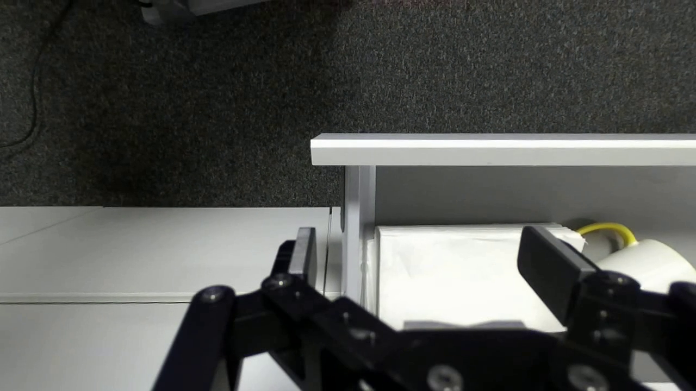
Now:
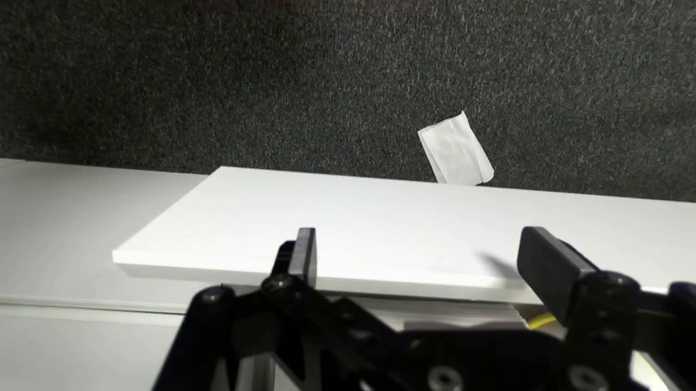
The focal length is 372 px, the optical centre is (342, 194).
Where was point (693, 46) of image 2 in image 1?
[673, 63]
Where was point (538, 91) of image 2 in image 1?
[542, 113]
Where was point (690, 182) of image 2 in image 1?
hidden
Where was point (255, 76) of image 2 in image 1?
[293, 120]
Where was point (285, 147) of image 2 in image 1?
[321, 179]
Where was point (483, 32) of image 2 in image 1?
[487, 67]
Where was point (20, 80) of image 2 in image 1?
[94, 141]
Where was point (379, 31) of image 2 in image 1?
[397, 74]
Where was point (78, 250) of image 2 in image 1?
[182, 264]
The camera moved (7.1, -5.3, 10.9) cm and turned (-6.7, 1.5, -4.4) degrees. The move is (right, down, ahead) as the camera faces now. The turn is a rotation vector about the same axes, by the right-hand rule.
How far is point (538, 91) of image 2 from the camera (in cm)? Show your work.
In image 1: (542, 113)
Lens distortion: small
Without the rotation = (542, 113) rotated by (6.7, -1.5, 4.4) degrees = (543, 83)
Disparity in y = 83 - 91 = -8 px, too small to triangulate
Depth by eye ≈ 96.5 cm
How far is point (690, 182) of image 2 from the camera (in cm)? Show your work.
In image 1: hidden, so can't triangulate
Depth by eye ≈ 104.7 cm
